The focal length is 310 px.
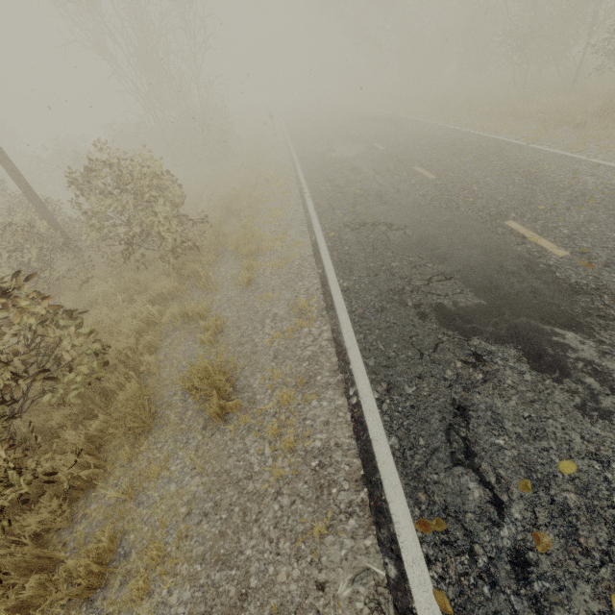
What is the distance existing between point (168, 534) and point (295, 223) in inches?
305

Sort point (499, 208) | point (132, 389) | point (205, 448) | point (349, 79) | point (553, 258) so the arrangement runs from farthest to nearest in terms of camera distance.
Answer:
1. point (349, 79)
2. point (499, 208)
3. point (553, 258)
4. point (132, 389)
5. point (205, 448)

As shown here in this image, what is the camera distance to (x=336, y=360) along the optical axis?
4473 millimetres

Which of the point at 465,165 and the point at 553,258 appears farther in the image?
the point at 465,165

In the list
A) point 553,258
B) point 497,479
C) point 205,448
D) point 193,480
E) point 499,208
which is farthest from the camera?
point 499,208

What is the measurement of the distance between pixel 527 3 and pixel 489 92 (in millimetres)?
3955

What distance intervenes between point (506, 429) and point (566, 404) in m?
0.67

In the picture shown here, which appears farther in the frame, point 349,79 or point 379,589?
point 349,79

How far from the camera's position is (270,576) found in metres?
2.72

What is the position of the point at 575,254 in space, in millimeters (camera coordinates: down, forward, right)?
(-843, 4859, 4229)

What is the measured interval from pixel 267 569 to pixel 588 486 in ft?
9.27

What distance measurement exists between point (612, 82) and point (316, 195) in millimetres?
14497

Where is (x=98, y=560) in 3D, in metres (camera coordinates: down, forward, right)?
(2.46, 2.99, -2.03)

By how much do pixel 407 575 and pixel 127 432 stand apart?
3.56 m

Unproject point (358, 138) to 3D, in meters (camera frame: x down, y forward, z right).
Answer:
(-8.63, 15.73, 2.63)

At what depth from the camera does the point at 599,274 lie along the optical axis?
173 inches

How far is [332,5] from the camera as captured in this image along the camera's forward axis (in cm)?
2972

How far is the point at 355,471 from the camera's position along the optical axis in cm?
322

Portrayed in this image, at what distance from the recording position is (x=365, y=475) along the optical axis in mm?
3146

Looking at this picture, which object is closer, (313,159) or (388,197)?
(388,197)

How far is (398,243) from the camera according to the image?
6422mm

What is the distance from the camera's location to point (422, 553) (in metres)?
2.50
